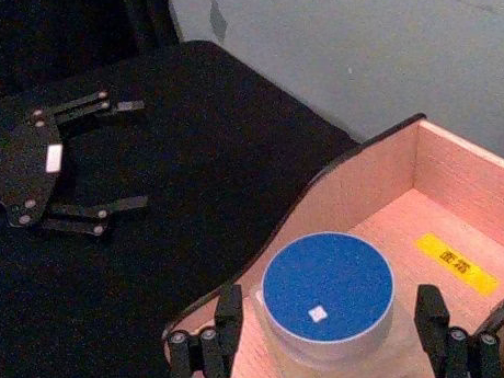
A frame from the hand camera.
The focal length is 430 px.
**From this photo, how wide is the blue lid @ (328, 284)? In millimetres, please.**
45mm

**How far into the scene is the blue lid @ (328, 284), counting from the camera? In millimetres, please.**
154mm

